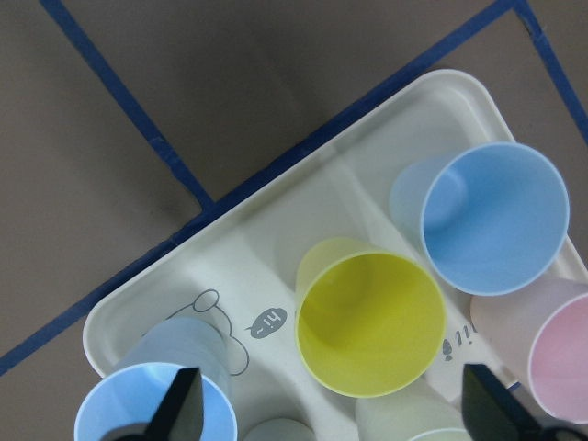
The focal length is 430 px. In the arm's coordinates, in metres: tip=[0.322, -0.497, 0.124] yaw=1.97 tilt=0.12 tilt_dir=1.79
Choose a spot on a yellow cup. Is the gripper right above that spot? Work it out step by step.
Yellow cup: pixel (370, 314)
Spot straight below the gripper: (295, 283)
Gap right in the image ≈ 0.045 m
Gap up in the image ≈ -0.015 m
Image right, in the arm's axes = (cos(yaw), sin(yaw)) = (cos(1.97), sin(1.97)) = (-0.389, 0.921)
Image up, in the arm's axes = (-sin(yaw), cos(yaw)) = (-0.921, -0.389)
Move = gap right × image right + gap up × image up = 0.045 × (-0.389, 0.921) + (-0.015) × (-0.921, -0.389) = (-0.004, 0.047) m
Goal = tip + move = (0.322, -0.497) + (-0.004, 0.047) = (0.318, -0.450) m
Length of the move = √((-0.004)² + 0.047²) = 0.047 m
Lined up (within 0.02 m)? 0.047 ≥ 0.02, so no
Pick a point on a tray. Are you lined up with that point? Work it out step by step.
Tray: pixel (227, 277)
Spot straight below the gripper: (295, 283)
Gap right in the image ≈ -0.044 m
Gap up in the image ≈ 0.007 m
Image right, in the arm's axes = (cos(yaw), sin(yaw)) = (cos(1.97), sin(1.97)) = (-0.389, 0.921)
Image up, in the arm's axes = (-sin(yaw), cos(yaw)) = (-0.921, -0.389)
Move = gap right × image right + gap up × image up = -0.044 × (-0.389, 0.921) + 0.007 × (-0.921, -0.389) = (0.011, -0.043) m
Goal = tip + move = (0.322, -0.497) + (0.011, -0.043) = (0.333, -0.540) m
Length of the move = √(0.011² + (-0.043)²) = 0.044 m
Lined up (within 0.02 m)? 0.044 ≥ 0.02, so no
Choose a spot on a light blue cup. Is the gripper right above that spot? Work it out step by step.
Light blue cup: pixel (484, 209)
Spot straight below the gripper: (295, 283)
Gap right in the image ≈ 0.114 m
Gap up in the image ≈ 0.049 m
Image right, in the arm's axes = (cos(yaw), sin(yaw)) = (cos(1.97), sin(1.97)) = (-0.389, 0.921)
Image up, in the arm's axes = (-sin(yaw), cos(yaw)) = (-0.921, -0.389)
Move = gap right × image right + gap up × image up = 0.114 × (-0.389, 0.921) + 0.049 × (-0.921, -0.389) = (-0.089, 0.086) m
Goal = tip + move = (0.322, -0.497) + (-0.089, 0.086) = (0.233, -0.411) m
Length of the move = √((-0.089)² + 0.086²) = 0.124 m
Lined up (within 0.02 m)? 0.124 ≥ 0.02, so no
